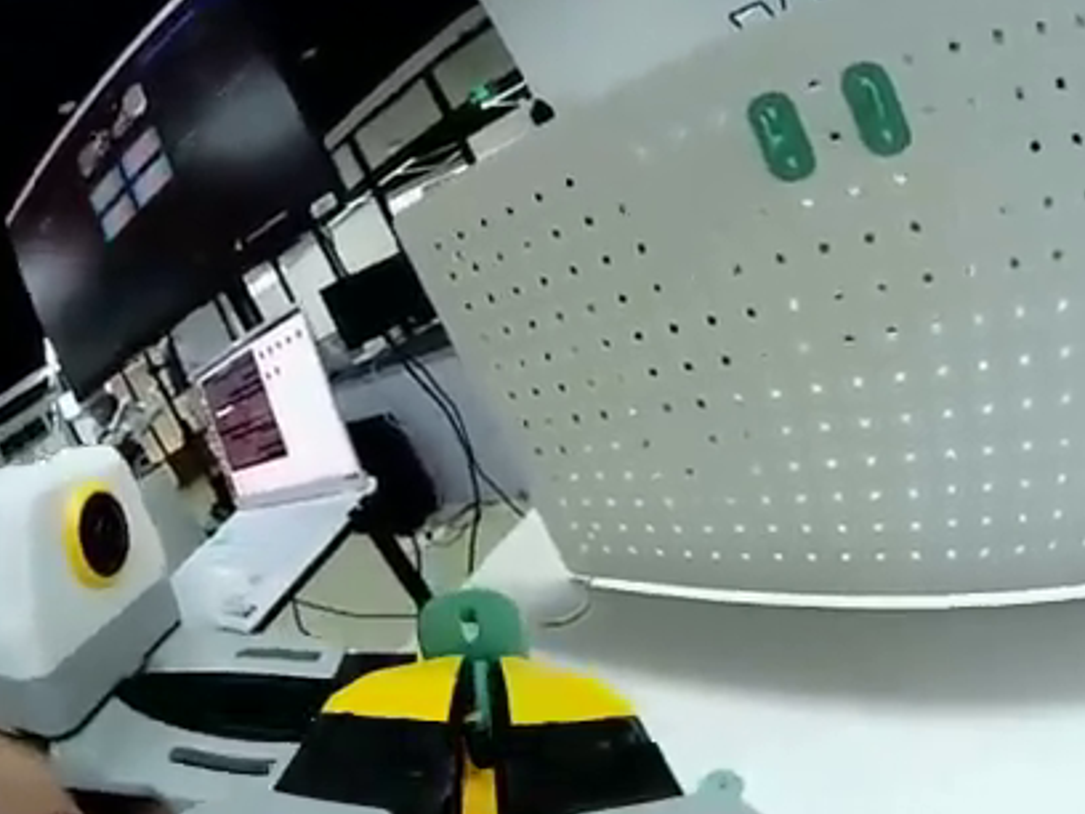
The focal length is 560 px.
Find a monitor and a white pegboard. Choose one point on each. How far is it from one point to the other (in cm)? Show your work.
Monitor: at (381, 299), depth ≈ 287.6 cm
White pegboard: at (854, 352), depth ≈ 25.1 cm
Offset in the image plane ≈ 83.3 cm
Depth offset = 287.6 − 25.1 = 262.5 cm
Straight-line distance = √(offset in the image plane² + depth offset²) = √(83.3² + 262.5²) = 275.4 cm
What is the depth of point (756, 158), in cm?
23.8
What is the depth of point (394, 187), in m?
4.299
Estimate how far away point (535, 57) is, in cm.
244.5
